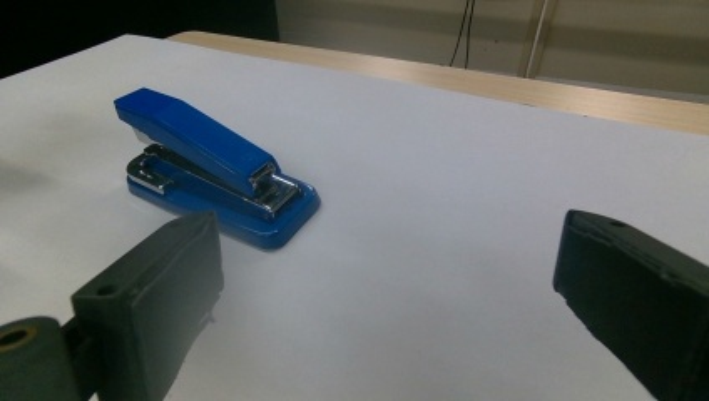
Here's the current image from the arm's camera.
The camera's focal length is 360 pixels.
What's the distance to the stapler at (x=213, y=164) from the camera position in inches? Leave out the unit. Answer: 7.8
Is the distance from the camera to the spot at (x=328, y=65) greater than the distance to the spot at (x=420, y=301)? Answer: Yes
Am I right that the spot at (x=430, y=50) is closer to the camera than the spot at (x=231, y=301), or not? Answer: No
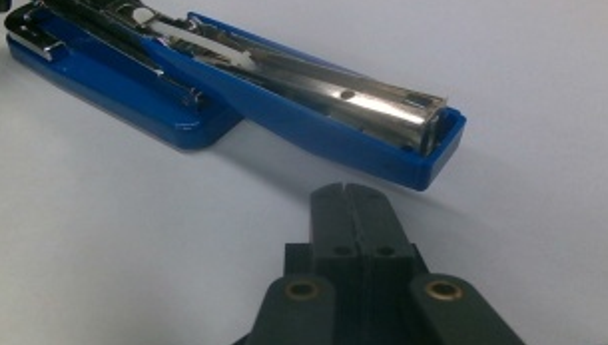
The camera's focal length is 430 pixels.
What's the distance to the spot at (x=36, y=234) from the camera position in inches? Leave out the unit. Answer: 5.6
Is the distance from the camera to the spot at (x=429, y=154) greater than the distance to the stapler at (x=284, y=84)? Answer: No
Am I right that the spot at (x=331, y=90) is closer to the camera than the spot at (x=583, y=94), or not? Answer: Yes
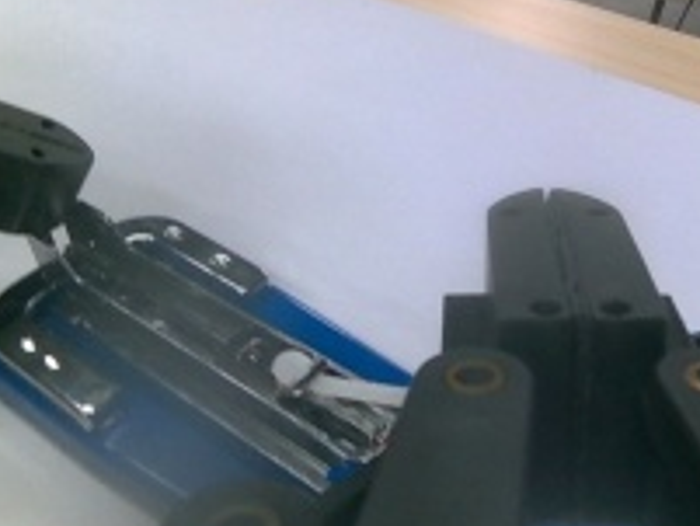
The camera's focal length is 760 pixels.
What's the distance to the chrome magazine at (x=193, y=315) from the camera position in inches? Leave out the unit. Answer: 6.7
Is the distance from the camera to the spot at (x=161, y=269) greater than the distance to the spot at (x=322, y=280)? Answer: No
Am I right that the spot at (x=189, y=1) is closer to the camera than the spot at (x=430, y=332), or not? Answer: No
